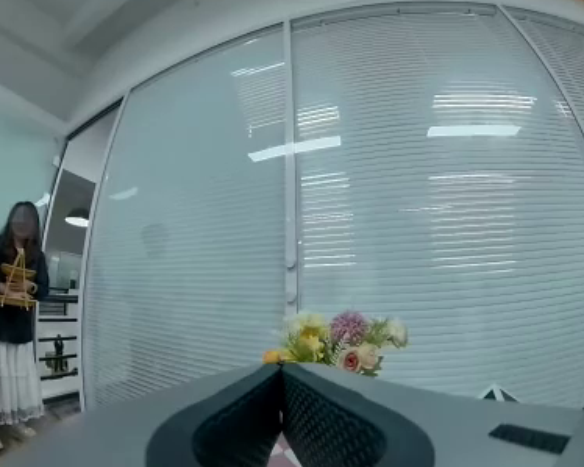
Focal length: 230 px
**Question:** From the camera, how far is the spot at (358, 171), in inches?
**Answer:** 26.8

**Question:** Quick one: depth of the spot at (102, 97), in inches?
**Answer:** 52.8

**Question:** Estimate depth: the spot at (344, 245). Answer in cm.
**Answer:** 63.7

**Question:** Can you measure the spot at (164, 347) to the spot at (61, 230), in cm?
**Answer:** 166.6

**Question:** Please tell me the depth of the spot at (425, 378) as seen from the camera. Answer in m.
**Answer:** 0.493

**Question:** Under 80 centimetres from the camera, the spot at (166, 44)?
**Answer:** no

